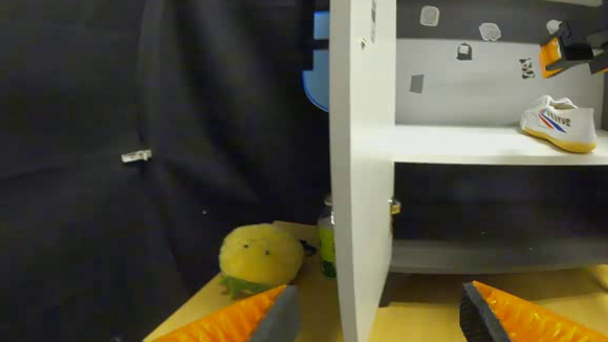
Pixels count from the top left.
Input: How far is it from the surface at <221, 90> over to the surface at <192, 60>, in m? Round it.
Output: ~0.15 m
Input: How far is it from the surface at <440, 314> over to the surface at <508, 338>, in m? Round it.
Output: ~0.49 m
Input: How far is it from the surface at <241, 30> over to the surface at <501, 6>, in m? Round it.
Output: ~0.67 m
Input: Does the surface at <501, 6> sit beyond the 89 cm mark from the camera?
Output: nope
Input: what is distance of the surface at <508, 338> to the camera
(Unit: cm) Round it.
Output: Around 9 cm.
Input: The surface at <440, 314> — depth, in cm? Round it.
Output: 50 cm from the camera.
